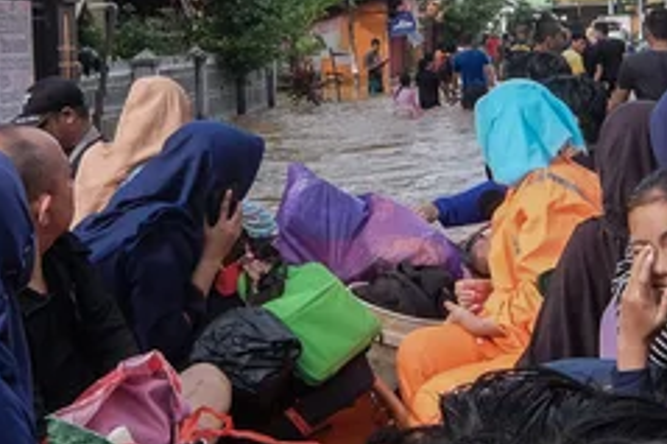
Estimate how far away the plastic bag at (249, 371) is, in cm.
313.5
